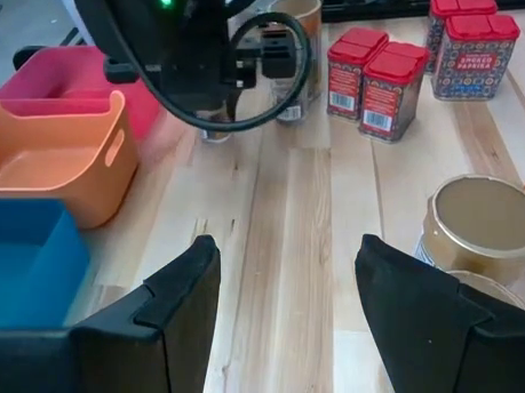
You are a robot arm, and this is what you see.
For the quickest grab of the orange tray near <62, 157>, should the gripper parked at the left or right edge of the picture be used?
Left
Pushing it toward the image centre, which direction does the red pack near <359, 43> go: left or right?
Left
